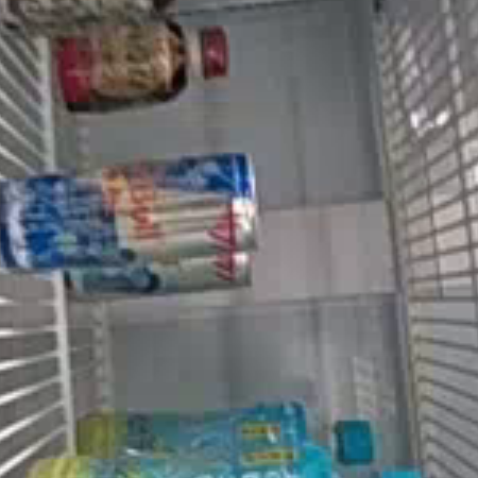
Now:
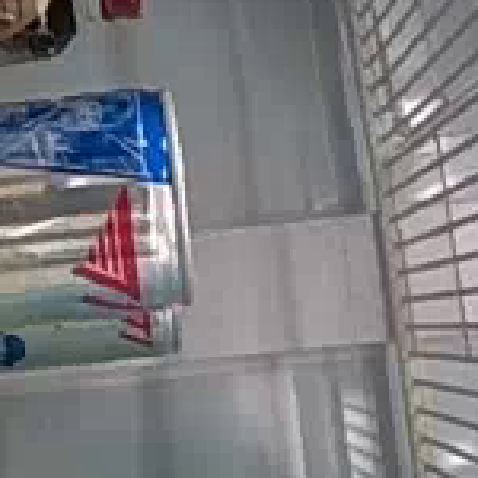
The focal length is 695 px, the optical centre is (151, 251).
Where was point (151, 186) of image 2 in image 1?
[241, 198]
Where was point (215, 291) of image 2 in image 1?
[276, 253]
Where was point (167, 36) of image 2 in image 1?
[242, 71]
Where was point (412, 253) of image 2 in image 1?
[412, 228]
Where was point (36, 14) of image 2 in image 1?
[164, 80]
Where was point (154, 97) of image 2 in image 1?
[242, 157]
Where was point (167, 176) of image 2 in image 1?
[248, 194]
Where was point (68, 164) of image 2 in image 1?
[205, 189]
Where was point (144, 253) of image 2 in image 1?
[238, 226]
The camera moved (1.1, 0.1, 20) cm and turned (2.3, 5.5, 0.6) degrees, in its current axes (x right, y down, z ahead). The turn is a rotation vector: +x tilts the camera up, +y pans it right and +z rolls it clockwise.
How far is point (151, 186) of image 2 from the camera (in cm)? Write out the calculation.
Same point in image 1: (241, 198)
Lens distortion: small
Corrected for the turn = (241, 198) rotated by (-2.3, -5.5, -0.6) degrees = (173, 226)
Parallax in y = 226 − 186 = 40 px
Pixels from centre = 226 − 251 = -25 px
Depth = (focal length × move down − pixels from centre × move ahead) ÷ parallax = (695 × 0.1 − (-25) × 20) ÷ 40 = (69.5 − (-500)) ÷ 40 = 569.5 ÷ 40 = 14.2 cm
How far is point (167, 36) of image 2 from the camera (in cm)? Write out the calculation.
Same point in image 1: (242, 71)
Lens distortion: small
Corrected for the turn = (242, 71) rotated by (-2.3, -5.5, -0.6) degrees = (173, 101)
Parallax in y = 101 − 36 = 65 px
Pixels from centre = 101 − 251 = -150 px
Depth = (focal length × move down − pixels from centre × move ahead) ÷ parallax = (695 × 0.1 − (-150) × 20) ÷ 65 = (69.5 − (-3000)) ÷ 65 = 3069.5 ÷ 65 = 47.2 cm
